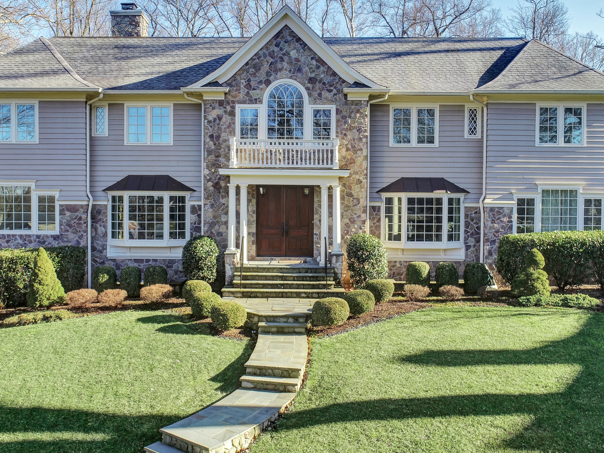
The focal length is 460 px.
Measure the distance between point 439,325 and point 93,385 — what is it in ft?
21.9

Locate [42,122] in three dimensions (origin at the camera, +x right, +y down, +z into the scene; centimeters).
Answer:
(-800, -321, 1389)

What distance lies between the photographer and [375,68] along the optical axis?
15.6m

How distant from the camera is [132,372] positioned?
802 centimetres

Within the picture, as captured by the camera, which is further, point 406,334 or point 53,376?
point 406,334

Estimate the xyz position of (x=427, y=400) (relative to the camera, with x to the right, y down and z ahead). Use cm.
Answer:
(178, 248, 678)

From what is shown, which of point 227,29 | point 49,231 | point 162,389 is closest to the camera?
point 162,389

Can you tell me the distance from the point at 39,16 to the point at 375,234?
23.7m

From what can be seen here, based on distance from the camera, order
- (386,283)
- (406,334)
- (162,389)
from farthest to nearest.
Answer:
(386,283)
(406,334)
(162,389)

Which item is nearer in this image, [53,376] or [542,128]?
[53,376]

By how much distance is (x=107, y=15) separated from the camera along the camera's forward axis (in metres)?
30.5

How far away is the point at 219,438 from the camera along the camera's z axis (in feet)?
19.5

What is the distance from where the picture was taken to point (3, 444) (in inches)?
246

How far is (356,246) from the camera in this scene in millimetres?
12965

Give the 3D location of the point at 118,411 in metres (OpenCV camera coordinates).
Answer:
(-2.71, 2.73, 6.89)

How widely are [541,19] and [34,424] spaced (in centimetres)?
3430

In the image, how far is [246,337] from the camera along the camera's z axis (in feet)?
32.0

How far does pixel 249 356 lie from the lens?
8752 mm

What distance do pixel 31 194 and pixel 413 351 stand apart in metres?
12.2

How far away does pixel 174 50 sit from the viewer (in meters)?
16.3

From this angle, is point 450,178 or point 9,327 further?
point 450,178

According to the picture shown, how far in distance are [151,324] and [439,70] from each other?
1217 centimetres

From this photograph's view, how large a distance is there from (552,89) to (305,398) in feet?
40.4
